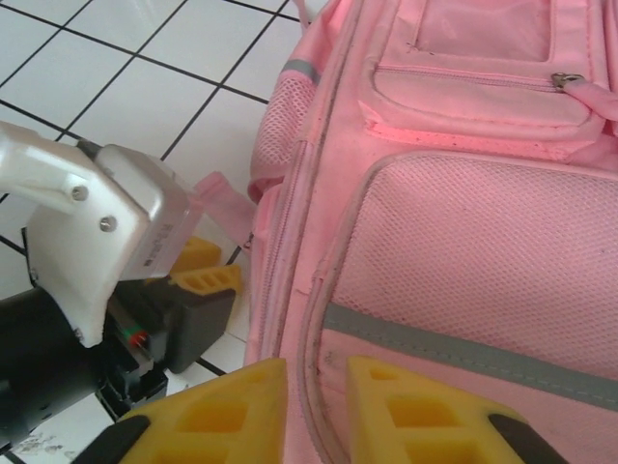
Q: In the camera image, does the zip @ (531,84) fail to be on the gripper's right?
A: No.
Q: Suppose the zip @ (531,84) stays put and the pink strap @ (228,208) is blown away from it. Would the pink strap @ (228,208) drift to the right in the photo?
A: No.
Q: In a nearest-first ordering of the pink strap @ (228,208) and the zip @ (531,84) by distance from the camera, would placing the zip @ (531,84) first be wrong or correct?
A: Correct.
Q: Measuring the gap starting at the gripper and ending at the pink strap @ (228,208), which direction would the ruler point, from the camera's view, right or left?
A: Left.
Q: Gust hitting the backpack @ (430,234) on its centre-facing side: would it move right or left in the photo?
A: Right.
